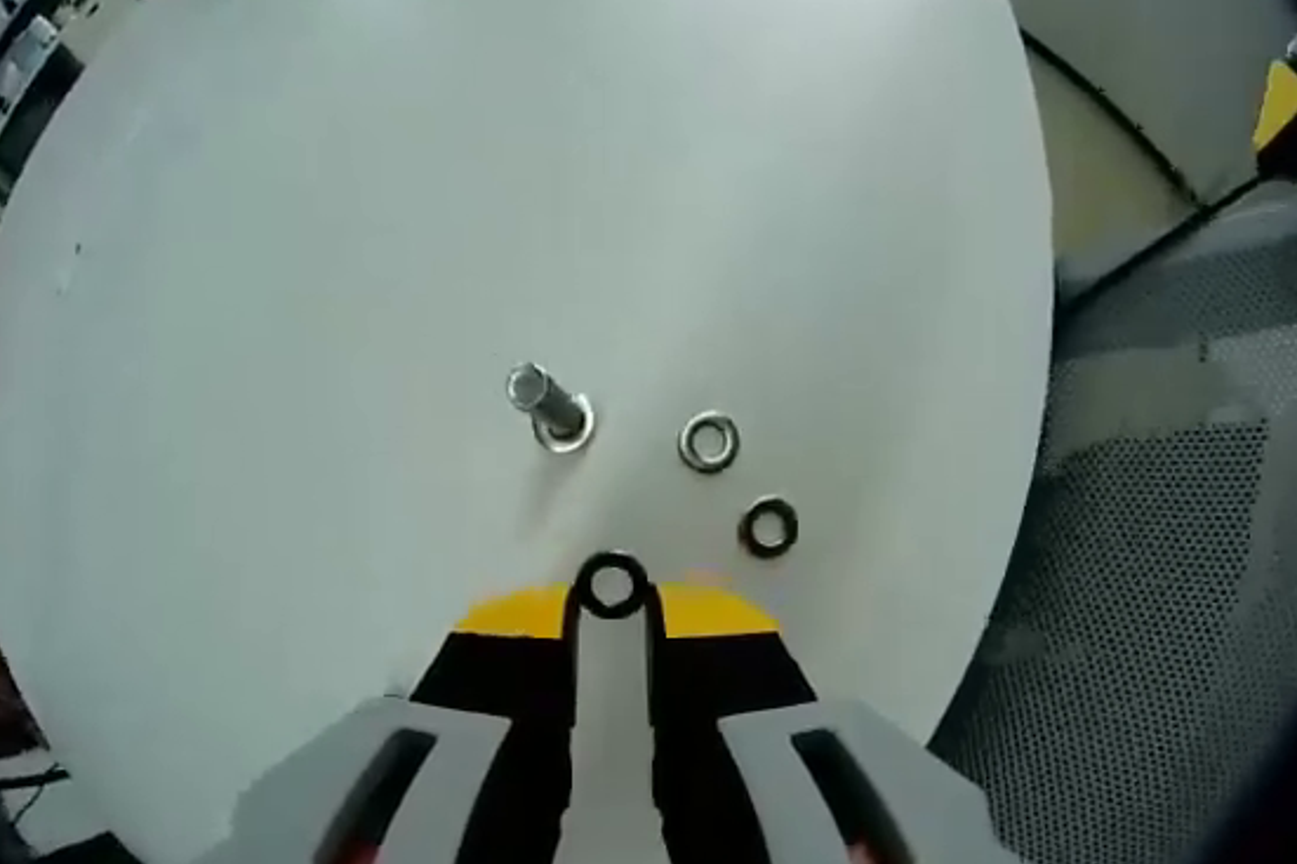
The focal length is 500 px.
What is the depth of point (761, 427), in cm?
15.7
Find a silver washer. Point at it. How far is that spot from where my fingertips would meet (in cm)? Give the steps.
Where the fingertips would meet: pixel (593, 558), depth ≈ 12.4 cm
Silver washer: pixel (709, 462), depth ≈ 15.4 cm
Forward = object depth - fingertip depth = 15.4 - 12.4 = 3.0 cm
Right of the fingertips ≈ 3.6 cm
Down from the fingertips ≈ -2.0 cm
Straight-line distance = √(forward² + right² + down²) = √(3.0² + 3.6² + (-2.0)²) = 5.1 cm
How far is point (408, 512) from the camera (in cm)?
15.7
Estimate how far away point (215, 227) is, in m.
0.196
